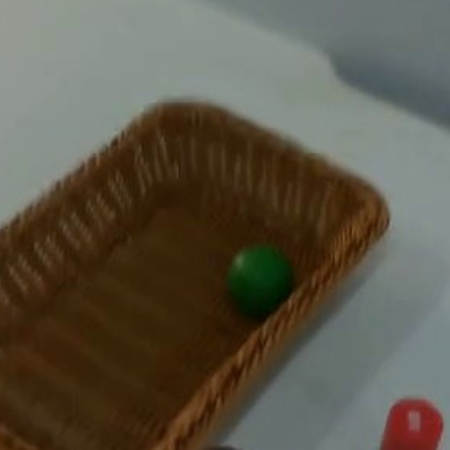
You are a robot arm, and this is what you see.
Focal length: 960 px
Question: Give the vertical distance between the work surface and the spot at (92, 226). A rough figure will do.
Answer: It's 0.03 meters up.

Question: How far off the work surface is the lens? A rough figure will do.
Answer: It's 0.49 meters up.

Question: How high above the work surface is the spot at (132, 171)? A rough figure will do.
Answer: It's 0.04 meters up.

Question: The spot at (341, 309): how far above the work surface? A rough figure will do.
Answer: It's 0.00 meters up.

